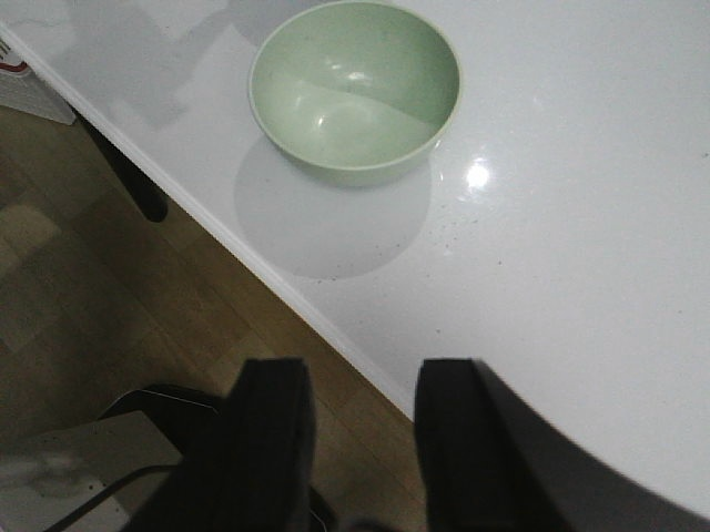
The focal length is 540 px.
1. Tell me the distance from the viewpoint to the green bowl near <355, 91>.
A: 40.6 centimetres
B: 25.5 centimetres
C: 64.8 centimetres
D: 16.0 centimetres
A: 40.6 centimetres
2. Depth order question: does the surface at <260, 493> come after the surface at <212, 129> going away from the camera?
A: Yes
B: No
B: No
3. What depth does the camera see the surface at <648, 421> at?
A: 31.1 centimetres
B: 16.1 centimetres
A: 31.1 centimetres
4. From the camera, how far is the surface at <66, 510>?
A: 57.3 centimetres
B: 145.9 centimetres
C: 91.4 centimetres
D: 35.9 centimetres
A: 57.3 centimetres
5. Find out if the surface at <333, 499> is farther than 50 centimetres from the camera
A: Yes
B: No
A: Yes
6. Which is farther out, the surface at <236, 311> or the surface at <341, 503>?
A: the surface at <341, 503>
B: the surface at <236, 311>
B: the surface at <236, 311>
